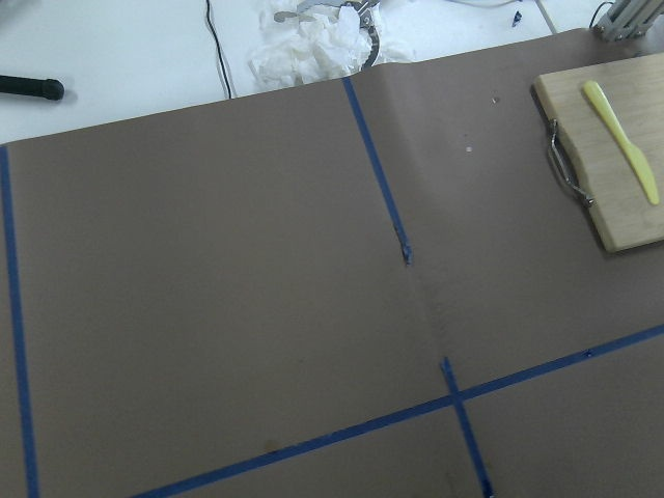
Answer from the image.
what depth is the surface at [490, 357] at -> about 510 millimeters
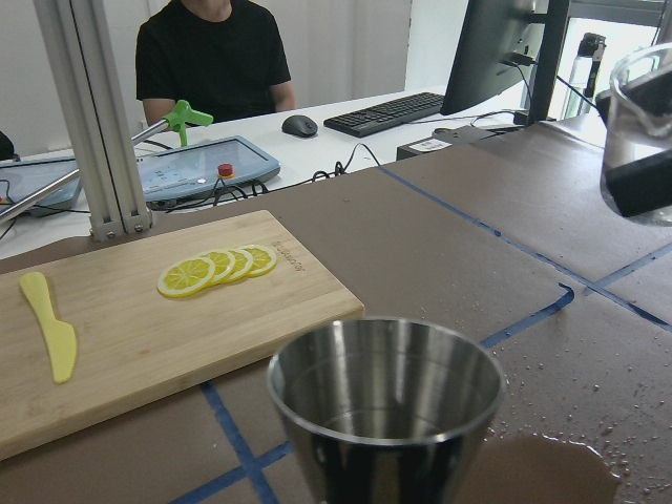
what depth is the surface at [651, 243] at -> about 594 millimeters
